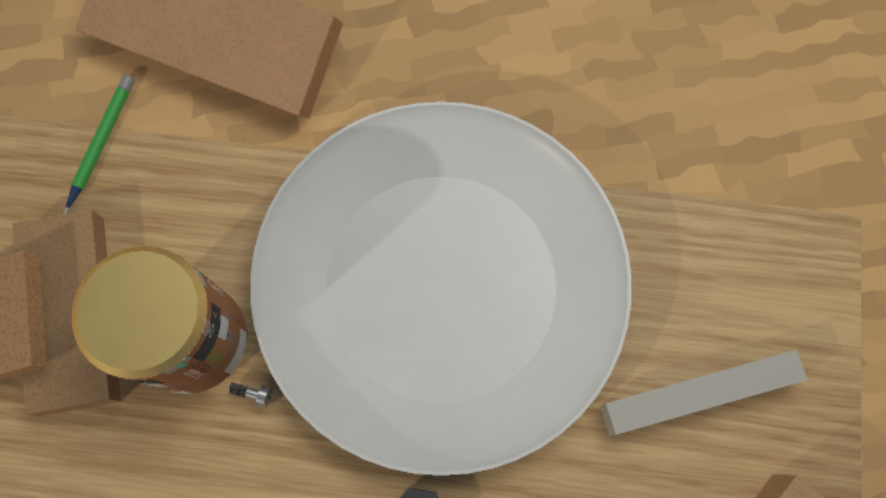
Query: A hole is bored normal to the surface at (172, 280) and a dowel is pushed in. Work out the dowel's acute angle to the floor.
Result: ~90 deg.
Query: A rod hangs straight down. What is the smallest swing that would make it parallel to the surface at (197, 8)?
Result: ~70 deg.
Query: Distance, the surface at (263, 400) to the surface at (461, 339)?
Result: ~135 millimetres.
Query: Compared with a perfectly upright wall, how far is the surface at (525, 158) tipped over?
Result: ~62 deg.
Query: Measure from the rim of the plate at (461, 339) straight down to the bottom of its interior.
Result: ~25 millimetres.
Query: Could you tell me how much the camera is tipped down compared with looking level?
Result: ~76 deg.
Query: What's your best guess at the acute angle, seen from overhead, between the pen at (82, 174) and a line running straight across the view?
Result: ~71 deg.
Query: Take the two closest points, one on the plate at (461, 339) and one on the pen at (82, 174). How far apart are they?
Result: ~136 millimetres.
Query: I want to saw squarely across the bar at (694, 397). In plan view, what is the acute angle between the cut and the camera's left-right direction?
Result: ~72 deg.
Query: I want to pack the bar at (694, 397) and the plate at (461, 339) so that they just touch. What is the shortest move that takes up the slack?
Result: ~10 millimetres.
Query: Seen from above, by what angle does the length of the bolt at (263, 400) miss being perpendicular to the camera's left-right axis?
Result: ~76 deg.
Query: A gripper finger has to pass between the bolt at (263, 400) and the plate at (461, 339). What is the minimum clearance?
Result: ~16 millimetres.
